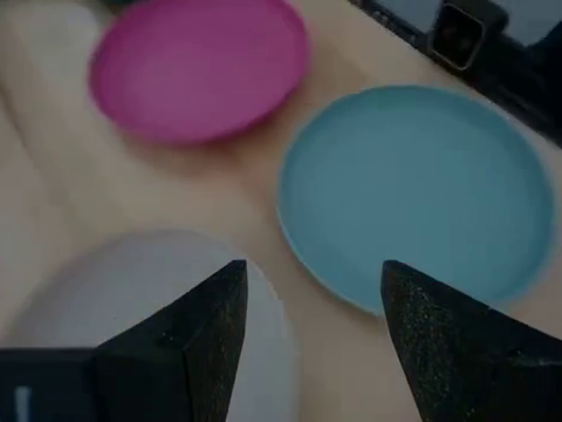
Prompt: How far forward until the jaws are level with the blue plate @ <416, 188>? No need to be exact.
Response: about 0.18 meters

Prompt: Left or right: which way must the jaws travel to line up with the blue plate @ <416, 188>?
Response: right

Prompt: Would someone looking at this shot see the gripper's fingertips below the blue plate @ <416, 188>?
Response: yes

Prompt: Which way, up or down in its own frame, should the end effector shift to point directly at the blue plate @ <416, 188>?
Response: down

